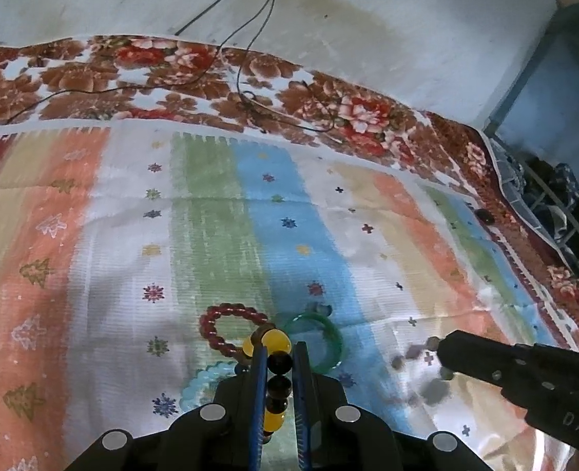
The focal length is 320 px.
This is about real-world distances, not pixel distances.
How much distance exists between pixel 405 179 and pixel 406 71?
0.54 m

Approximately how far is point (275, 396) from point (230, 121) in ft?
2.05

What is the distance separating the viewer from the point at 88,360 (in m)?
0.22

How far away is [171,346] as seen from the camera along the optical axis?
0.27 metres

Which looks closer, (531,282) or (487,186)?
(531,282)

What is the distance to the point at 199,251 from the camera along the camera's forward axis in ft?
1.19

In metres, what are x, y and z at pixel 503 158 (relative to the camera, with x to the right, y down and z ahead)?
(0.968, -0.384, 1.174)

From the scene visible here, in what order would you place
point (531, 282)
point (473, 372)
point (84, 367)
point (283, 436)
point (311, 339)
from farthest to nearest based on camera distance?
point (531, 282)
point (311, 339)
point (283, 436)
point (84, 367)
point (473, 372)

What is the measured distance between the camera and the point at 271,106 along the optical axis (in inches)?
30.60

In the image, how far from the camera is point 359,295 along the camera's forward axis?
0.41 metres

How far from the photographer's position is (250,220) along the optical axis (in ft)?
1.42

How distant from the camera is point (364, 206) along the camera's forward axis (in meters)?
0.58

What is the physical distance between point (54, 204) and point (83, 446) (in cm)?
29.5

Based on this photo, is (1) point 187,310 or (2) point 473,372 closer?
(2) point 473,372

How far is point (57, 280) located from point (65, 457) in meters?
0.18

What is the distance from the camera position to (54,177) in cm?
35.2

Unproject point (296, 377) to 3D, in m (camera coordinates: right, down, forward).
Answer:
(0.002, 0.045, 0.094)

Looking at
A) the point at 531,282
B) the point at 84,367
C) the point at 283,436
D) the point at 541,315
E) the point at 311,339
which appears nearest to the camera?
the point at 84,367

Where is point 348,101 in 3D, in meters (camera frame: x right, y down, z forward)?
(0.179, -0.409, 0.890)

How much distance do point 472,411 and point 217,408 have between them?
0.41 metres

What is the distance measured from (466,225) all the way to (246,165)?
0.61 m

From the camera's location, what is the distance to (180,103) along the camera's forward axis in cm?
62.8
